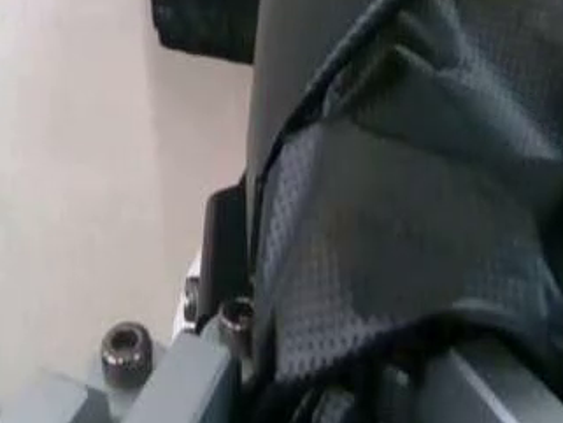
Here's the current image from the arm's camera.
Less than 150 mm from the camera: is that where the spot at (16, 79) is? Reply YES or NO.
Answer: NO.
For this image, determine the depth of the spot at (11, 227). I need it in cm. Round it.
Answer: 38 cm.
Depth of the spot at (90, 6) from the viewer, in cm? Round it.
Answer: 32 cm.
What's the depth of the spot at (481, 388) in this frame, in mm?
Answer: 75 mm.
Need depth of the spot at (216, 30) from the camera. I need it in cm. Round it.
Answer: 27 cm.
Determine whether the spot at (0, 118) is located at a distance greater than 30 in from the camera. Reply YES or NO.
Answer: NO.
